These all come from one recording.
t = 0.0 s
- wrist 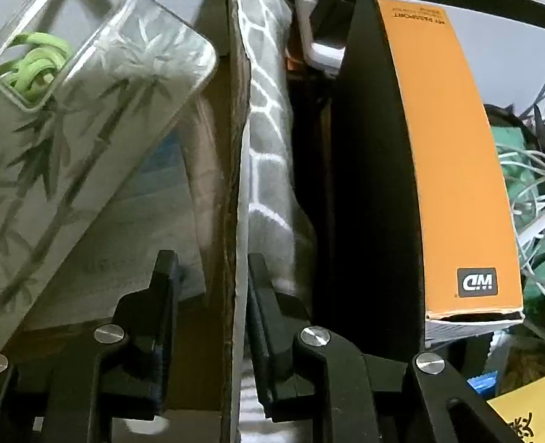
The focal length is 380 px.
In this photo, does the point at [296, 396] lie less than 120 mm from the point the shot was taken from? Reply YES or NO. YES
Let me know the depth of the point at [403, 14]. 139 mm
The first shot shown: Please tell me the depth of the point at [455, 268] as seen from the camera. 101 mm
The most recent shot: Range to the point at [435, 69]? 127 mm
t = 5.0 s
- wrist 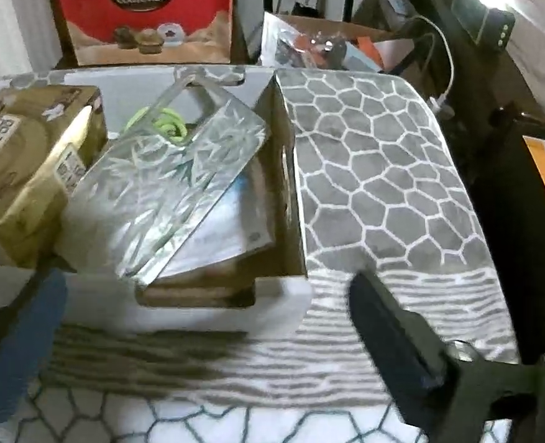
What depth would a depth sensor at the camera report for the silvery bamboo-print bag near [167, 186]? 224 mm
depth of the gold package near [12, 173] 164 mm
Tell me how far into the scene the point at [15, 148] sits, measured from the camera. 174 mm
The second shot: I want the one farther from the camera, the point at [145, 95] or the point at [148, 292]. the point at [145, 95]
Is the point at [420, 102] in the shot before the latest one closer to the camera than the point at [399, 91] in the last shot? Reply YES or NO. YES
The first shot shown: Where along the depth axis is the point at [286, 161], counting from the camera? 166 mm
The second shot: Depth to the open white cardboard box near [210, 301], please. 171 mm
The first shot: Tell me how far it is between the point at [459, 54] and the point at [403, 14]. 30 mm
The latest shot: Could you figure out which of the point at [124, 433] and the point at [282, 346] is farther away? the point at [282, 346]
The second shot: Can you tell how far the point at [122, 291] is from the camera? 159 mm
